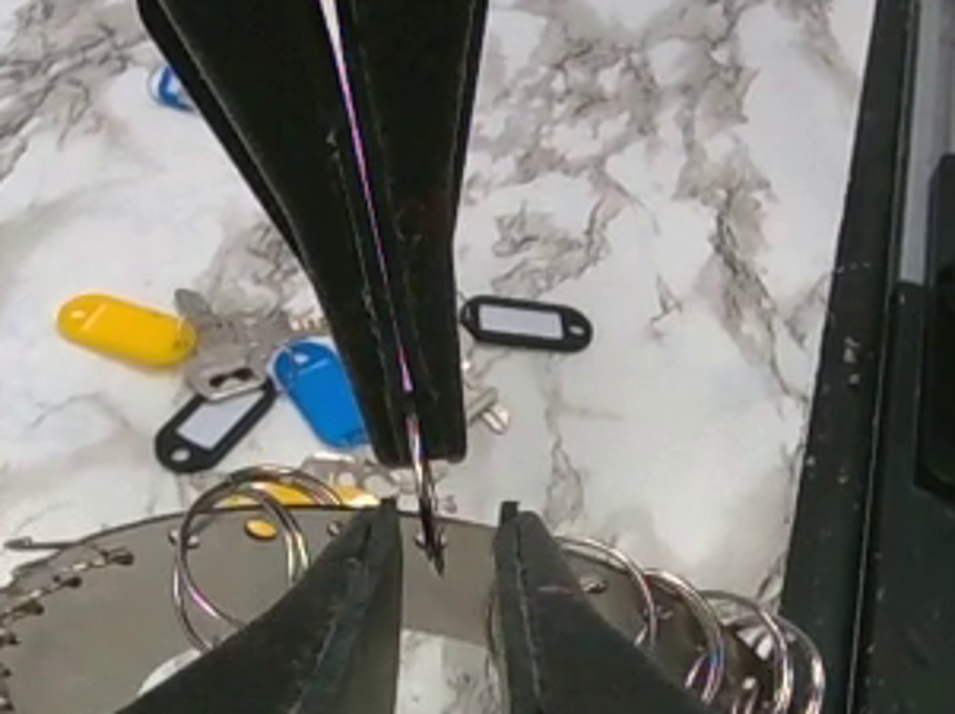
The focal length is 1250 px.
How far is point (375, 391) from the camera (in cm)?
15.3
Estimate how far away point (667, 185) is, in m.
0.522
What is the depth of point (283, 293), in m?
0.444
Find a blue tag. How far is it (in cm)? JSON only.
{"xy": [312, 379], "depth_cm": 41.3}
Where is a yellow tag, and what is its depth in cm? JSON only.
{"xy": [128, 331], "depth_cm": 41.4}
